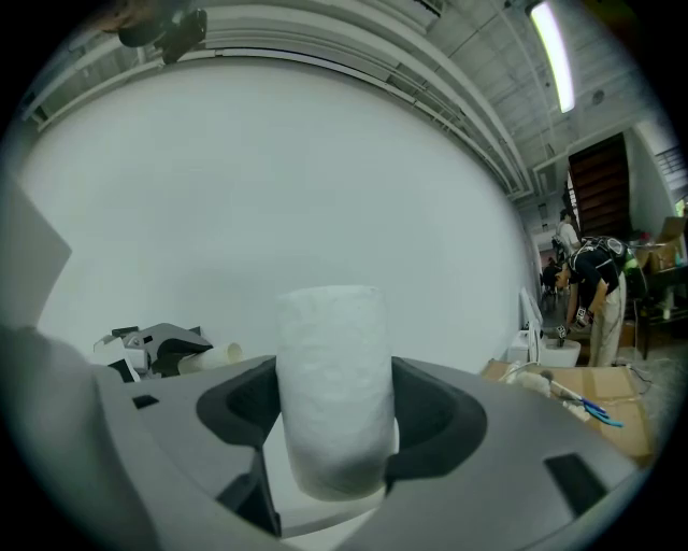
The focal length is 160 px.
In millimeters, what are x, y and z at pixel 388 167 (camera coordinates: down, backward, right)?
(-438, -563, 180)

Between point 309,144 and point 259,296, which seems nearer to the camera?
point 259,296

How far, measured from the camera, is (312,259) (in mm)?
386

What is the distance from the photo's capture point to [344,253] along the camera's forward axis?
1.384 ft

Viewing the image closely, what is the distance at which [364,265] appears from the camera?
44.0 centimetres

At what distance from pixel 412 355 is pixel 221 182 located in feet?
2.38

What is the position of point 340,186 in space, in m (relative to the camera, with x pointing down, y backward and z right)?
(-0.272, -0.452, -0.010)

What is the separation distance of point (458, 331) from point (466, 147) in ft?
6.30

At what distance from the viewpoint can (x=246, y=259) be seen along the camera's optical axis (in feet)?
1.07

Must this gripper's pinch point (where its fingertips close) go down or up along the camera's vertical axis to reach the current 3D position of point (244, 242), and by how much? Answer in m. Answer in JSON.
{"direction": "up", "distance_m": 0.131}

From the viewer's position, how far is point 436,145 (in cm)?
85.0

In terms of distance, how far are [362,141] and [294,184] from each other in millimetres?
392

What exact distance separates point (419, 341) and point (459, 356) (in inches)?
11.00

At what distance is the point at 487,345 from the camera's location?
2.185ft

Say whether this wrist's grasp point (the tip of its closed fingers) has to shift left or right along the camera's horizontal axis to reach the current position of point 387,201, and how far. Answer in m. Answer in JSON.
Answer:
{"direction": "right", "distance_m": 0.158}

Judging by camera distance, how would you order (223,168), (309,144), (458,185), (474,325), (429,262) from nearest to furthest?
1. (223,168)
2. (309,144)
3. (429,262)
4. (474,325)
5. (458,185)

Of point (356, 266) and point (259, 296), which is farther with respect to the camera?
point (356, 266)

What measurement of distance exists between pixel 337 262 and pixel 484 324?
0.84m

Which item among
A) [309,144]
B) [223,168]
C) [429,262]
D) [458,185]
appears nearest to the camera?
[223,168]

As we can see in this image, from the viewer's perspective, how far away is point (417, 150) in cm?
70.7

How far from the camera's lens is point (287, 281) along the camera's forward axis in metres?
0.36

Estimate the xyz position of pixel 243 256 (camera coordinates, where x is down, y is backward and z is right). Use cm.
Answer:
(-4.5, -32.5, -22.1)

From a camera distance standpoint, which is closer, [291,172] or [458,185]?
[291,172]

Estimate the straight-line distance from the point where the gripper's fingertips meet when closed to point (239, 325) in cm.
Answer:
29.3

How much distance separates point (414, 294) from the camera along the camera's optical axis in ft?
1.62

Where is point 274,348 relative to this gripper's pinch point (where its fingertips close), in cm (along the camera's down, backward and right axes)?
(10.2, -21.6, -14.3)

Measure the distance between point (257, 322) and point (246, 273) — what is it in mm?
107
